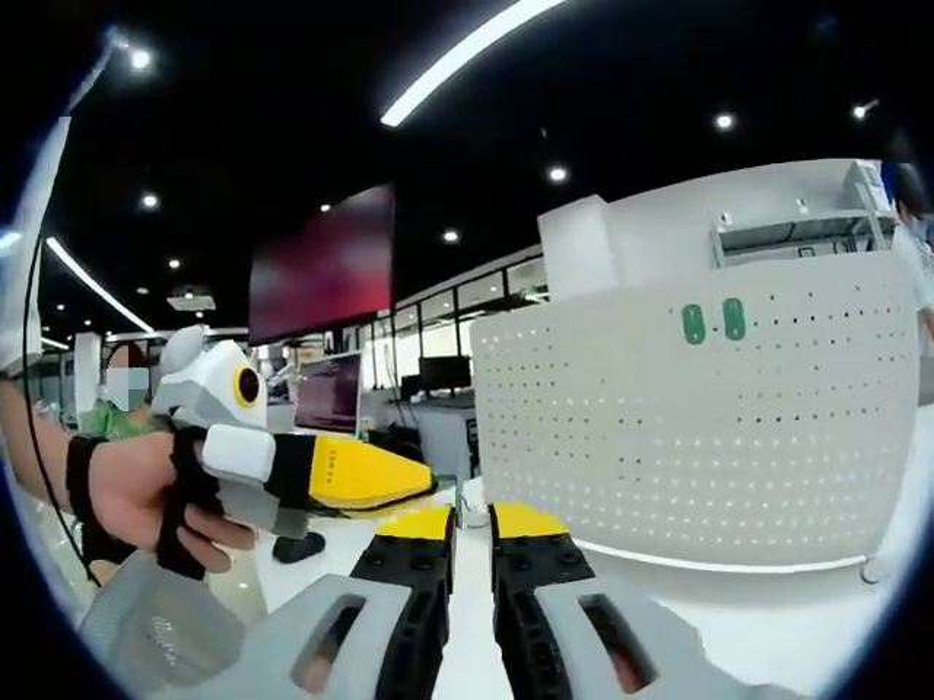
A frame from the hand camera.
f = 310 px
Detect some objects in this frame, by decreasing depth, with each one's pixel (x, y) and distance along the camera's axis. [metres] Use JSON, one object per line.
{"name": "computer monitor", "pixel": [447, 372], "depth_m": 3.131}
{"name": "computer monitor", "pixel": [410, 384], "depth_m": 3.105}
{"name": "computer monitor", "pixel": [330, 387], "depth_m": 0.817}
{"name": "large wall-mounted screen", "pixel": [336, 270], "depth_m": 0.698}
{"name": "black computer mouse", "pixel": [285, 550], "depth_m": 0.355}

